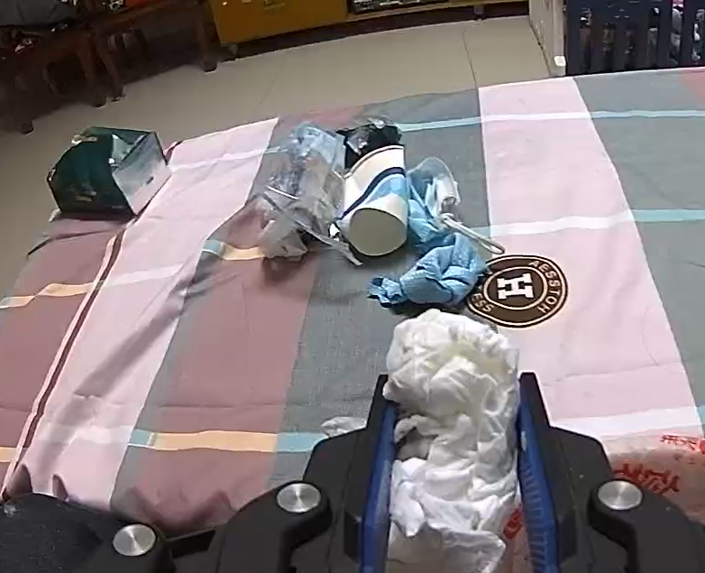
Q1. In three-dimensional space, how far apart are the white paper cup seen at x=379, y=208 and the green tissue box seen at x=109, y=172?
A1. approx. 0.36 m

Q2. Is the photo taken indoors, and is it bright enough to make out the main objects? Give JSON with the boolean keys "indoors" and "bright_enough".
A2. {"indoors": true, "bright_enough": true}

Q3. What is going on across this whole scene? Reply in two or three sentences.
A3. A black and blue gripper holds a crumpled white wad above a surface covered in striped, checked fabric. Further back on the fabric are a paper cup, clear plastic packaging, crumpled blue material and a dark green box. A tiled floor and some furniture can be seen behind it.

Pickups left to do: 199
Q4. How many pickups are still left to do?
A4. There are 199 pickups left to do.

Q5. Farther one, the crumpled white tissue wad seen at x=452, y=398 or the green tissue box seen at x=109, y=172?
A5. the green tissue box

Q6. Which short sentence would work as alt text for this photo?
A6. A gripper clutches crumpled white tissue over a striped cloth scattered with litter.

